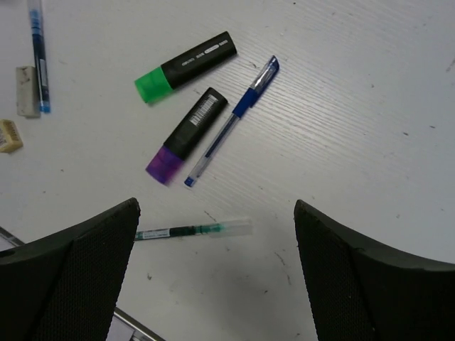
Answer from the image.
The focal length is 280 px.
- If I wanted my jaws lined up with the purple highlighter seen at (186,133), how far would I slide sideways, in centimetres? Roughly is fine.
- Best guess: 3 cm to the left.
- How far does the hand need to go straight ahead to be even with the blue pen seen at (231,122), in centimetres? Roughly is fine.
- Estimated 13 cm.
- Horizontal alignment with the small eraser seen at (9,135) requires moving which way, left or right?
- Pretty sure it's left.
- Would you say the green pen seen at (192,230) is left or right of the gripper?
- From what I can see, left.
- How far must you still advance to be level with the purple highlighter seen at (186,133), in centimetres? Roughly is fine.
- 12 cm in the pointing direction.
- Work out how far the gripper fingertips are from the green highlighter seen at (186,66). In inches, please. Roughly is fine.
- 7 in, roughly.
